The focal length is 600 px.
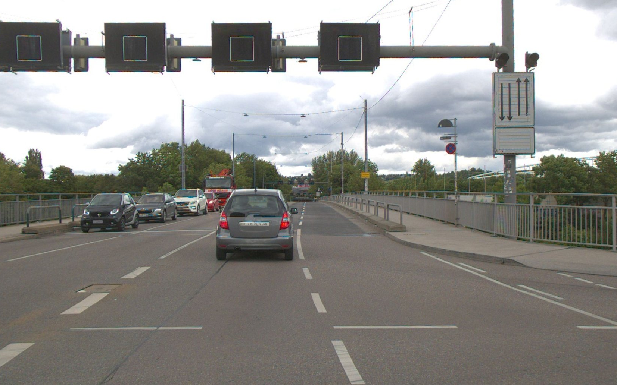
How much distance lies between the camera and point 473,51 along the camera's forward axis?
727 inches

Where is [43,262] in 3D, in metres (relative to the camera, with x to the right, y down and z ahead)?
(-6.06, 1.52, 13.87)

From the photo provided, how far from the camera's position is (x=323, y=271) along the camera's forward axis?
39.1 ft

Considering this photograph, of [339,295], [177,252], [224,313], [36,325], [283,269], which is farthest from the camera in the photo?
[177,252]

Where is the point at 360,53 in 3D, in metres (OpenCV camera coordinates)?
(1.57, -3.99, 18.09)

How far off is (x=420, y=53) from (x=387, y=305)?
38.1 ft

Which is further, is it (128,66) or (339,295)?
(128,66)

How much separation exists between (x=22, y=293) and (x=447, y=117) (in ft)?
57.2

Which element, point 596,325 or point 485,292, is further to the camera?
point 485,292

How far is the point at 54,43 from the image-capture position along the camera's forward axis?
59.2ft

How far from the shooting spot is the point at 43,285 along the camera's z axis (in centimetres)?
1039

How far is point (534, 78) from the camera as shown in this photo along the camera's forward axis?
18211 millimetres

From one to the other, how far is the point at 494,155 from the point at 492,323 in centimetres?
1172

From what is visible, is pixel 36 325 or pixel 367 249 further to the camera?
pixel 367 249

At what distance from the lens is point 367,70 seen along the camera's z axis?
748 inches

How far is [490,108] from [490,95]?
0.38 m

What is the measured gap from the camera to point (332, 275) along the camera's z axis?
11449 millimetres

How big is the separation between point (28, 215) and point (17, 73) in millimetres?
10509

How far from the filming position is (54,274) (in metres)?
11.6

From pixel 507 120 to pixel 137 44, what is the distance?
11.4 m

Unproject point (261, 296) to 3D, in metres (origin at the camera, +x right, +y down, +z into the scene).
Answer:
(-0.71, 1.51, 9.18)

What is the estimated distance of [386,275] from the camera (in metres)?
11.5

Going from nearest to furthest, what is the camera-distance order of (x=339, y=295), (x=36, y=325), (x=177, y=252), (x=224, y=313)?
(x=36, y=325)
(x=224, y=313)
(x=339, y=295)
(x=177, y=252)
